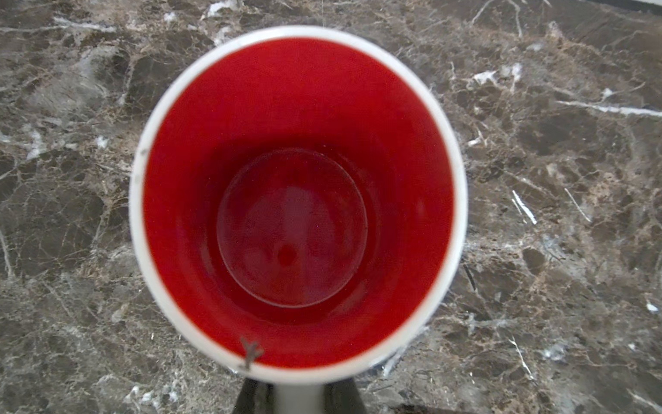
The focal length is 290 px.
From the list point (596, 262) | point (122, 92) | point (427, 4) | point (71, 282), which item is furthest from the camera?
point (427, 4)

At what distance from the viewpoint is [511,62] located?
0.256 meters

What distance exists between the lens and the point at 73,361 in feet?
0.514

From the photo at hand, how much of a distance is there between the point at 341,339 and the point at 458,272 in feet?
0.502

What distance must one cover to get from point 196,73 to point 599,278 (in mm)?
283

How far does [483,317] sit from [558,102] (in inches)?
6.87

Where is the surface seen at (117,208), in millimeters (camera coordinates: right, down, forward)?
(-142, 1, 177)

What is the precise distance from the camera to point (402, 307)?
0.078 meters

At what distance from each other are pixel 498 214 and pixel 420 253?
0.549 ft

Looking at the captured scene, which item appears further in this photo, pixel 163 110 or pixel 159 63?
pixel 159 63

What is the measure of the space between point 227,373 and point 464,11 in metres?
0.317

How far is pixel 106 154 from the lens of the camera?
0.596ft

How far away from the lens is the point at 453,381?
0.643 feet

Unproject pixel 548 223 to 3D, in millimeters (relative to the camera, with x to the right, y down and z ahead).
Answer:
(155, 10, 231)

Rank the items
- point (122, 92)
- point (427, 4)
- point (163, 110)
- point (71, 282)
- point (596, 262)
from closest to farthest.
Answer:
1. point (163, 110)
2. point (71, 282)
3. point (122, 92)
4. point (596, 262)
5. point (427, 4)

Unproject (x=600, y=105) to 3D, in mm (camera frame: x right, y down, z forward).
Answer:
(216, -78, 261)

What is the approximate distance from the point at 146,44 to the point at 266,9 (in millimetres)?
97

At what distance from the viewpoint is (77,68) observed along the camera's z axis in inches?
7.44

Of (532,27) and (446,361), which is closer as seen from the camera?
(446,361)

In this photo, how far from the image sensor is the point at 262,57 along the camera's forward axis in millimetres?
82

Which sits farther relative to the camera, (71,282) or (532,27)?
(532,27)

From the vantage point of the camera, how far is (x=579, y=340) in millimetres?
217

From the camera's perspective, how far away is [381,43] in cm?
23.7
